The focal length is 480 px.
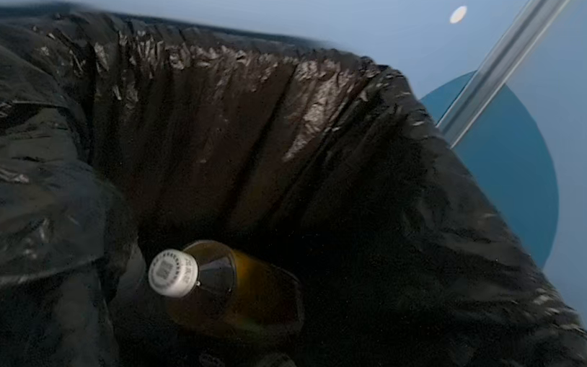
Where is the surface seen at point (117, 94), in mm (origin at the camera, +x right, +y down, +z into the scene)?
(-99, -49, 285)

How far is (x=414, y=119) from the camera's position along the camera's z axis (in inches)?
15.25

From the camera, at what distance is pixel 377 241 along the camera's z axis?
40.9 centimetres

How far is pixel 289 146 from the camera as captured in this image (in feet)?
1.328

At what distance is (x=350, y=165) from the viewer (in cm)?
42.4

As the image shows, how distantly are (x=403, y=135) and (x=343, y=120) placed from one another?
5.4 centimetres

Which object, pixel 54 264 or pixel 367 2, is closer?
pixel 54 264

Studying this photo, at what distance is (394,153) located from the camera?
0.395m

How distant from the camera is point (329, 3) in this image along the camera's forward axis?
410 mm

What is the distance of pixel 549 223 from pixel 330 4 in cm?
49.1

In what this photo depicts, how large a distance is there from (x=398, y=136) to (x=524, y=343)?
0.546 feet

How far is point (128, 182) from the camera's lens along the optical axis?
1.122 feet

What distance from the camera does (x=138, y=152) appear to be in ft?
1.070

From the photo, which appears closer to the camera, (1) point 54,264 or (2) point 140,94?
(1) point 54,264

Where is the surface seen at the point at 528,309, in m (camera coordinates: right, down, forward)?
(0.156, 0.077, 0.316)

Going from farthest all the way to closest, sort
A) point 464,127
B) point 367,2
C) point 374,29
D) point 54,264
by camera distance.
point 464,127, point 374,29, point 367,2, point 54,264

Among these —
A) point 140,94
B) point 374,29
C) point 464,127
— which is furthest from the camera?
point 464,127

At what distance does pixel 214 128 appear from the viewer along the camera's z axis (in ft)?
1.159

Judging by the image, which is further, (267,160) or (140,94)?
(267,160)

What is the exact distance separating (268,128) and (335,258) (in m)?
0.136

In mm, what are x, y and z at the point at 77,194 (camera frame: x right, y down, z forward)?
(-83, 2, 200)

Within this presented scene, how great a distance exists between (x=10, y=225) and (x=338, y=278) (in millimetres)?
308

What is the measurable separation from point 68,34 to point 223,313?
246 millimetres
